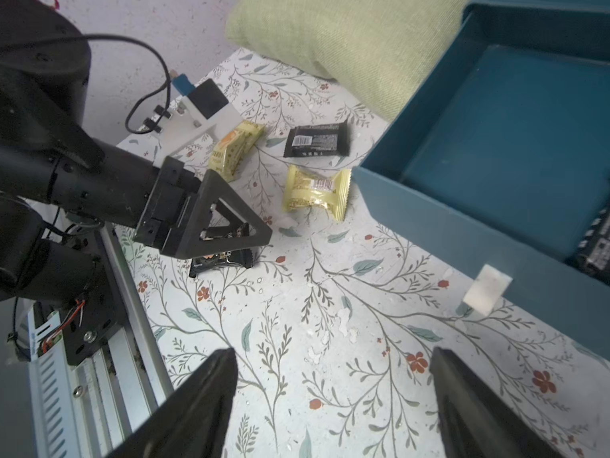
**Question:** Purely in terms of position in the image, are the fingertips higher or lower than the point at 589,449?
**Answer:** In the image, the fingertips appear higher than the point at 589,449.

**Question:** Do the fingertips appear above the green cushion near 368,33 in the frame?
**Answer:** No.

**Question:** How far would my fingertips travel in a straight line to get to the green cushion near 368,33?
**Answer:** roughly 29.4 cm

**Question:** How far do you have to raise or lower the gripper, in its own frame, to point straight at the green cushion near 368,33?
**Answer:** Go 12.1 cm up.

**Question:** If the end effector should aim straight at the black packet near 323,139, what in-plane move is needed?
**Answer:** About 1.4 cm left and 1.2 cm up.

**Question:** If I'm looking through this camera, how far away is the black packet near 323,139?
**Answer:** Somewhere near 35.3 cm.

